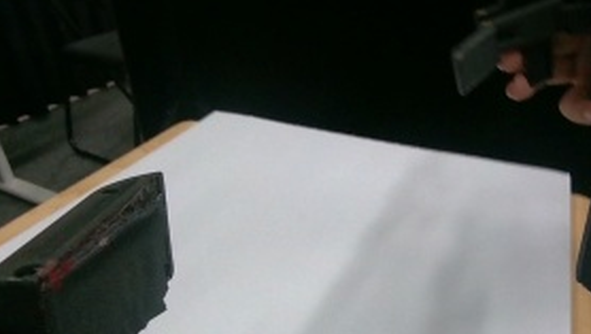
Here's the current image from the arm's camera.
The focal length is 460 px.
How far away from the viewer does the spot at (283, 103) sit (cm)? 145.5 centimetres, roughly.
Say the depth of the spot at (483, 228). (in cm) Somewhere near 44.9 centimetres.
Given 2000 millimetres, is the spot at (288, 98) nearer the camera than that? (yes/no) Yes.
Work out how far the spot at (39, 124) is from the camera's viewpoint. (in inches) I'd say 89.5 inches.
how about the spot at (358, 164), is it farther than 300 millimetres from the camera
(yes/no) Yes.
